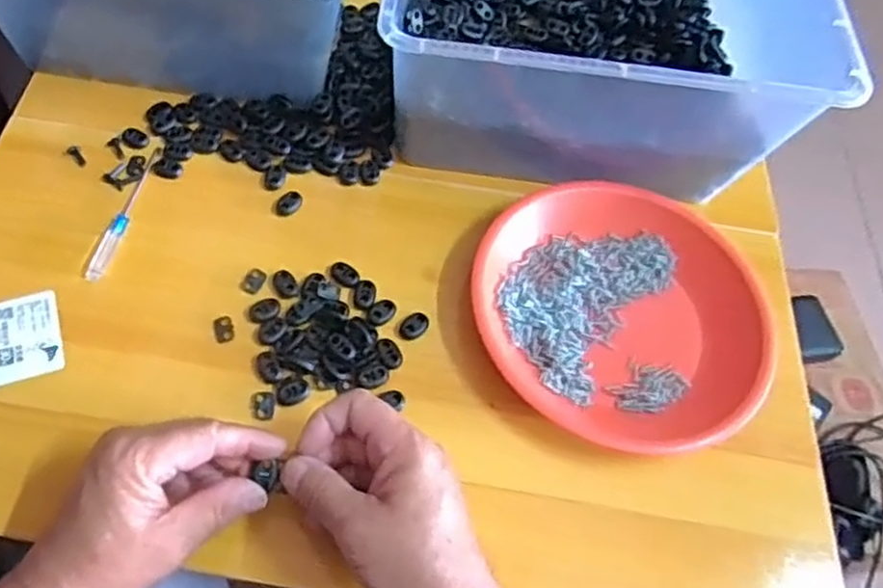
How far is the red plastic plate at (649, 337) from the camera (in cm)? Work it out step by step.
Edges: (473, 316), (772, 316)
Actual span ≈ 20.0 cm
Span in the image = 772 - 473 = 299 px
Focal length ≈ 730 px
Depth = focal length · actual span / span in the image = 730 · 20.0 / 299 = 48.8 cm
